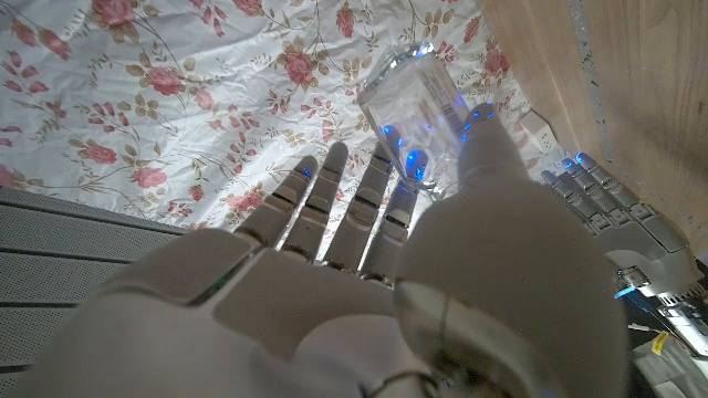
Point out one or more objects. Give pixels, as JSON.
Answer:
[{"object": "clear glass salt shaker", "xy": [413, 104]}]

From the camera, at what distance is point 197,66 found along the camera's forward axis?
44.0 cm

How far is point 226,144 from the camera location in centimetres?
56.2

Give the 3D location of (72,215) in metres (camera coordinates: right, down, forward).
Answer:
(-1.316, 0.031, 1.142)

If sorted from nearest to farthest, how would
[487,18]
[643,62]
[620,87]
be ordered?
[643,62], [620,87], [487,18]

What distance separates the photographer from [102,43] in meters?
0.392

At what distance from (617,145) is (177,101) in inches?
32.50

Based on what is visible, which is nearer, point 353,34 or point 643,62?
point 643,62

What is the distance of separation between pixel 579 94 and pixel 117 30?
0.761 m

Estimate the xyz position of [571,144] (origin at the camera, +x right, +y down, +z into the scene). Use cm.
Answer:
(59.0, -16.2, 68.6)

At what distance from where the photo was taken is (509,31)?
1.528 ft

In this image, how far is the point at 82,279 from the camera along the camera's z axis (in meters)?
1.063

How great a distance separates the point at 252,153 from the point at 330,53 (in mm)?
269

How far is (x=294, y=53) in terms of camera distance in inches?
18.73

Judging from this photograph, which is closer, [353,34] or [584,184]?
[584,184]

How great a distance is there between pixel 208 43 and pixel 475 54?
0.541 metres

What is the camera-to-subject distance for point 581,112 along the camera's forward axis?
0.478m

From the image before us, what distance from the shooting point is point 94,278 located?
108.9 centimetres
